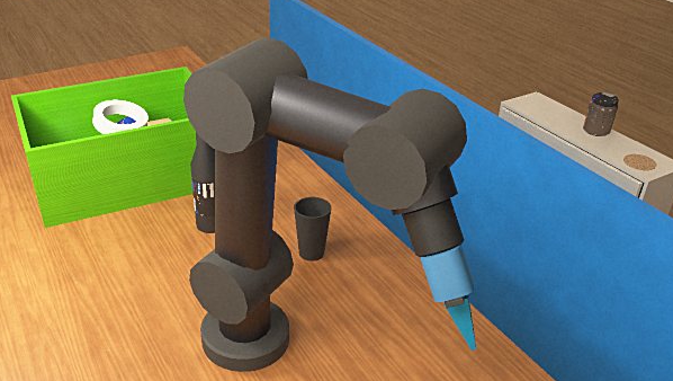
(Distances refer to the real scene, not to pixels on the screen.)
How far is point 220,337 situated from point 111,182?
46.2 cm

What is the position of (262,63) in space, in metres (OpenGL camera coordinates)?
(-0.086, 0.147, -0.805)

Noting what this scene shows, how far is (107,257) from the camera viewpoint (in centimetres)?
124.3

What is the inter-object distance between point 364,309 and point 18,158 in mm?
896

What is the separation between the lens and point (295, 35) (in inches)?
83.72

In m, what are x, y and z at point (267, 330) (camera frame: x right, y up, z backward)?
(-0.106, -0.215, -1.047)

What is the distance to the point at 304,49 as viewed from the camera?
82.61 inches

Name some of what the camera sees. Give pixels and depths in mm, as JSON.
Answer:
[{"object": "cup", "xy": [312, 227], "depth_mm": 1208}]

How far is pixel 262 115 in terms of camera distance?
0.788 meters

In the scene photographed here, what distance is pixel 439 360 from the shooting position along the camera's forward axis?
1.067 m

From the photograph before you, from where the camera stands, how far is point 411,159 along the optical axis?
762mm

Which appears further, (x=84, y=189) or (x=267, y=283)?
(x=84, y=189)

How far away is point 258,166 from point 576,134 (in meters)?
1.586

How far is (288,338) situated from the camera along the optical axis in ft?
3.509

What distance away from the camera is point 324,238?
124.0 centimetres

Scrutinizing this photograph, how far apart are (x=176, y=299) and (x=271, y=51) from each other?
51.9cm

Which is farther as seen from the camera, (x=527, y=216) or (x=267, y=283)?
(x=527, y=216)
